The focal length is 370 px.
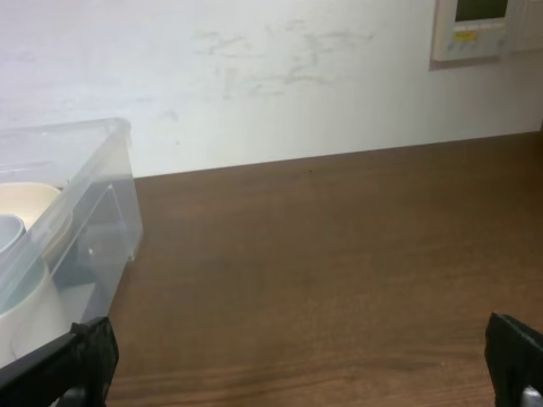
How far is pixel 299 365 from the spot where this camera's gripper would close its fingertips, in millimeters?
204

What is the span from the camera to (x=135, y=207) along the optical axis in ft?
1.446

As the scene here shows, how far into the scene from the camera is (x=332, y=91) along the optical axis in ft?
1.896

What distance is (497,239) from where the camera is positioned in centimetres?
38.5

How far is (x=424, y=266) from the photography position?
35.9 centimetres

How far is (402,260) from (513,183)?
0.810ft

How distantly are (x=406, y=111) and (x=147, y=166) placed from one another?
44.2cm

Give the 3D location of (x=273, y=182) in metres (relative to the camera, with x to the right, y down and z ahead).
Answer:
(0.003, -0.032, 0.558)

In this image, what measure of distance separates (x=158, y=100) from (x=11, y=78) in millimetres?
200

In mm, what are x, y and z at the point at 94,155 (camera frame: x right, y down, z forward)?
(-153, -42, 326)

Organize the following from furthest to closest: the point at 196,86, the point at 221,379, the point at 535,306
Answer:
the point at 196,86 > the point at 535,306 > the point at 221,379

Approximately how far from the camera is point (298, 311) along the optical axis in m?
0.326

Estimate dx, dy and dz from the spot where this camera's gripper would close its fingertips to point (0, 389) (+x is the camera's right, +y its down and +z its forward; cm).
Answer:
(-5.0, -0.4, -3.2)

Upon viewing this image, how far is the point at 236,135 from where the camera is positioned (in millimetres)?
603

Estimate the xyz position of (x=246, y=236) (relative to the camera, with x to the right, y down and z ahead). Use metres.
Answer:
(-0.029, 0.039, 0.438)

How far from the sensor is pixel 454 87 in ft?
1.932

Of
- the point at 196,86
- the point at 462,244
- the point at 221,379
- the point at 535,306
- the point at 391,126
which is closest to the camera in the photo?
the point at 221,379

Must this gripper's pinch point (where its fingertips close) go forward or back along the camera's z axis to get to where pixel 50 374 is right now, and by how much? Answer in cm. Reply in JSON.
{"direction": "back", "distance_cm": 2.1}

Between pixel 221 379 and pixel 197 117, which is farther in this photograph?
pixel 197 117

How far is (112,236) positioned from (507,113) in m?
0.652

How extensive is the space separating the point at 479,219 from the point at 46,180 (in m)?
0.510

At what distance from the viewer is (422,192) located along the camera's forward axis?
1.607 feet

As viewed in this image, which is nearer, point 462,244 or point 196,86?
point 462,244

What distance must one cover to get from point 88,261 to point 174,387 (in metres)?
0.120

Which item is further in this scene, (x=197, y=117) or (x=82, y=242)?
(x=197, y=117)

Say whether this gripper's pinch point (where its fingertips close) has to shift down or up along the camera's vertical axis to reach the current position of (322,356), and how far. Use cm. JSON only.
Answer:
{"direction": "down", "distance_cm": 8.4}

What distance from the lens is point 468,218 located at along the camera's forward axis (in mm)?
425
